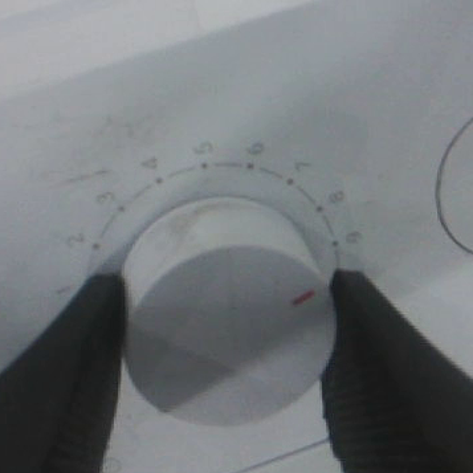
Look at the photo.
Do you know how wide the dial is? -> about 3.3 centimeters
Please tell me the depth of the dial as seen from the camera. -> about 10.4 centimeters
